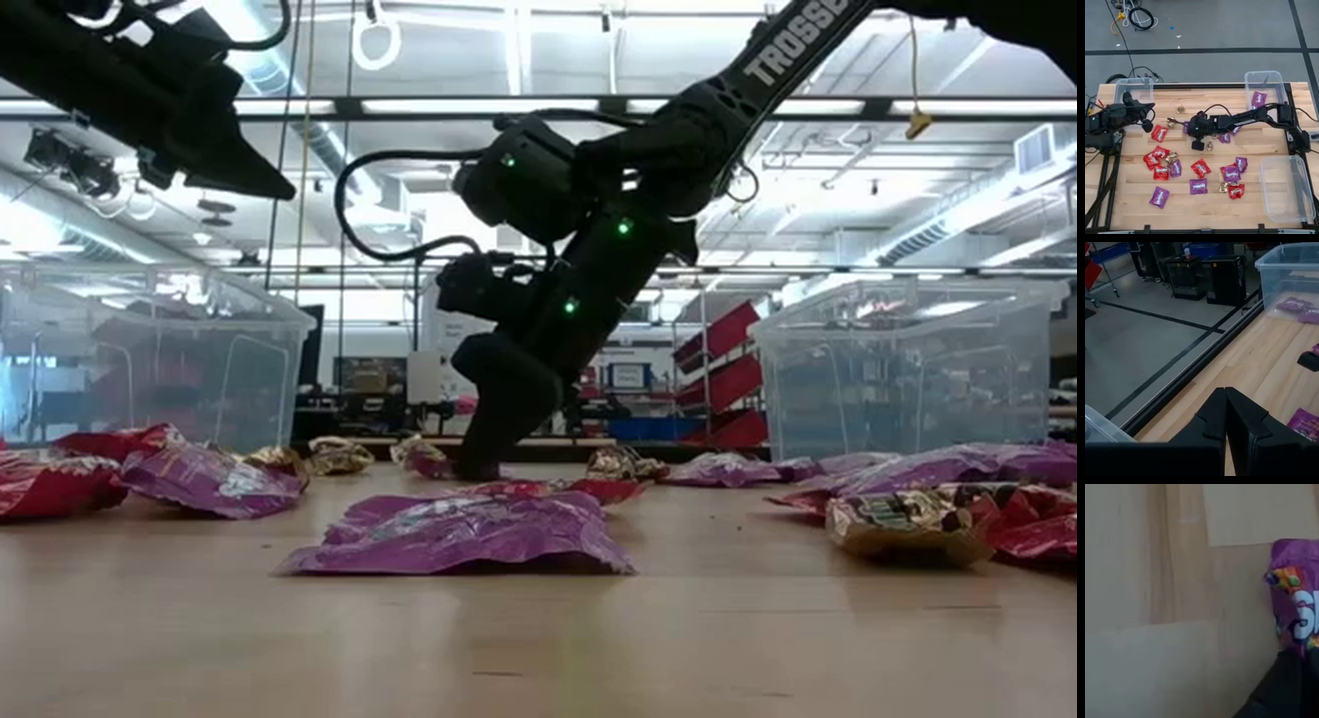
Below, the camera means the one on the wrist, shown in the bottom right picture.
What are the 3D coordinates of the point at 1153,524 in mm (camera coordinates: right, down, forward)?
(-16, -26, 127)

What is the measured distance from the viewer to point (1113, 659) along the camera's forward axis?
114 millimetres

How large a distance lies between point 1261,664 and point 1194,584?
3.4 centimetres

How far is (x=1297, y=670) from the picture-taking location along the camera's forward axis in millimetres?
87

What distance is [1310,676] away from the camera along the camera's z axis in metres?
0.084

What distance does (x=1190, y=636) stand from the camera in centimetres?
11.5

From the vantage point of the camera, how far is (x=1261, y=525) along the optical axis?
127 mm

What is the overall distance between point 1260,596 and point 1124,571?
0.046m

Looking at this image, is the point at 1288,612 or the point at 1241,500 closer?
the point at 1288,612

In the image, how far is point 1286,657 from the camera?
97 millimetres

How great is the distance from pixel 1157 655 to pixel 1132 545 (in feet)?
0.126

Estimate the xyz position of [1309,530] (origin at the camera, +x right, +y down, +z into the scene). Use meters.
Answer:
(0.039, -0.026, 0.126)

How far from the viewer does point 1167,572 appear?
4.80 inches

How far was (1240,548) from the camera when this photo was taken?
0.407 ft

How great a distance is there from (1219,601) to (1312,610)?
0.030m

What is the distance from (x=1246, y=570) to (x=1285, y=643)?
29 mm

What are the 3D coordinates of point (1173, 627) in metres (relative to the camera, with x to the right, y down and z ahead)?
(-0.008, 0.008, 0.116)

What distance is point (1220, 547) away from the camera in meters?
0.124
